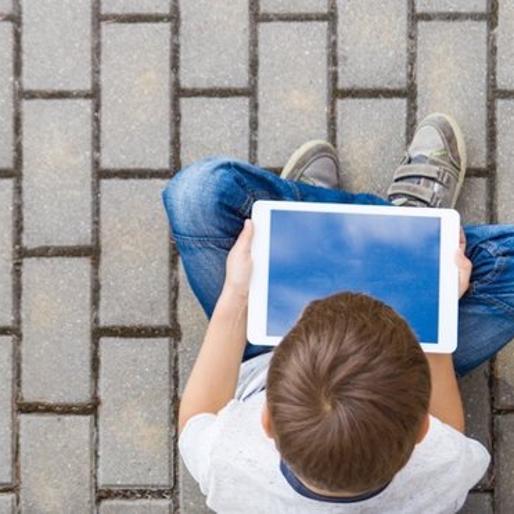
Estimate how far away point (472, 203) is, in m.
3.199
